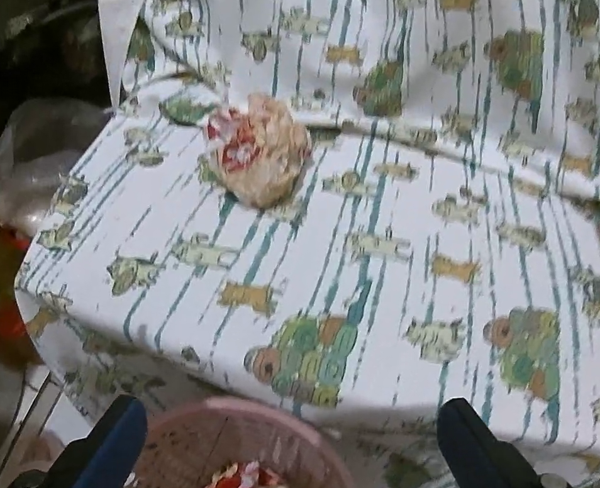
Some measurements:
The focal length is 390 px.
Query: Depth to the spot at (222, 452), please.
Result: I'd say 0.387 m.
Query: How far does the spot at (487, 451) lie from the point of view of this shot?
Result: Estimated at 0.075 m.
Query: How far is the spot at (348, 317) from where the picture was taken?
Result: Depth: 0.256 m.
